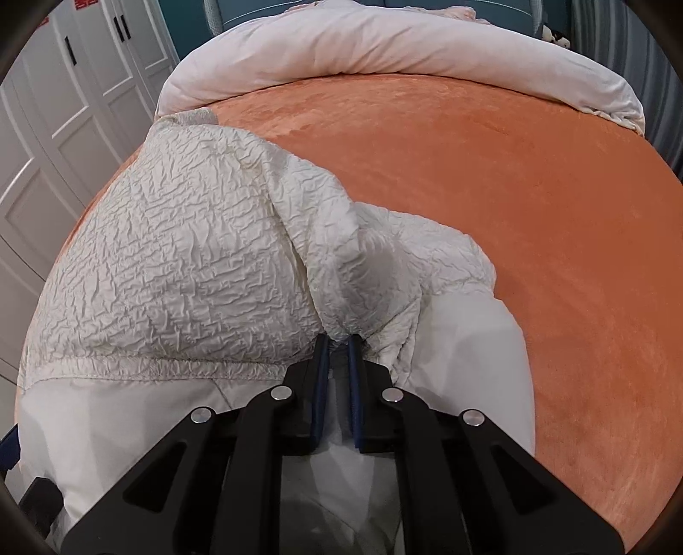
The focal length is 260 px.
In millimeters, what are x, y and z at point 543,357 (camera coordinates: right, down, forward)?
(119, 47, 117)

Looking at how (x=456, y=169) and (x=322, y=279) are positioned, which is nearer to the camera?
(x=322, y=279)

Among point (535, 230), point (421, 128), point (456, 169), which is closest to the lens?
point (535, 230)

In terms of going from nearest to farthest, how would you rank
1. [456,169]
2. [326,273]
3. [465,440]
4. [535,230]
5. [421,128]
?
1. [465,440]
2. [326,273]
3. [535,230]
4. [456,169]
5. [421,128]

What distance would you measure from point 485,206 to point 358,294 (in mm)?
153

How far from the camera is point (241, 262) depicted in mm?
102

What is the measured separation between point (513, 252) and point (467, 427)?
14.5cm

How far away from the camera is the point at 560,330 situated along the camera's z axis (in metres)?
0.122

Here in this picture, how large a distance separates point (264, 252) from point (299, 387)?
2.15 inches

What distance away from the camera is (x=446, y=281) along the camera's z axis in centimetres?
12.2

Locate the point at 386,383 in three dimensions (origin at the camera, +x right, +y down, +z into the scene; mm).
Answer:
(15, 36, 86)

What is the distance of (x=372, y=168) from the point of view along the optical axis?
0.764ft

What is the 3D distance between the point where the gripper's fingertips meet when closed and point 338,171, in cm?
17.6

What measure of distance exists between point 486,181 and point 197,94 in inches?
34.33

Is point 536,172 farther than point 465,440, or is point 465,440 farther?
point 536,172

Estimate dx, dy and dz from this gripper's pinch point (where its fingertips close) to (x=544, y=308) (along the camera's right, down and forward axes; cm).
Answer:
(13.0, -1.7, 0.3)

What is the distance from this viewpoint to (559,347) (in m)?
0.117

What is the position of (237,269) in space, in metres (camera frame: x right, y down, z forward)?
(-0.043, -0.004, 0.102)

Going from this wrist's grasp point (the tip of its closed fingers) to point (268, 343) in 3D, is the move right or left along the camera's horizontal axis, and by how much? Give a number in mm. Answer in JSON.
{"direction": "left", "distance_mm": 32}

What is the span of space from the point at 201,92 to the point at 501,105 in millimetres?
821

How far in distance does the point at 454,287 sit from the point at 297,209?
3.23 inches

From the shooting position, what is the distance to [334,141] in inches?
10.83

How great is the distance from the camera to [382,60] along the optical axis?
0.450 meters

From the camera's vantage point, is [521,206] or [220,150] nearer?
[220,150]

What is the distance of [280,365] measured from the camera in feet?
0.372

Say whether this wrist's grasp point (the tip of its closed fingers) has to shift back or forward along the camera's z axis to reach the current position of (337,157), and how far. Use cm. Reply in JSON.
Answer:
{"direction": "forward", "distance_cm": 12.5}

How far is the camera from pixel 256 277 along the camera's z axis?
10.3 cm
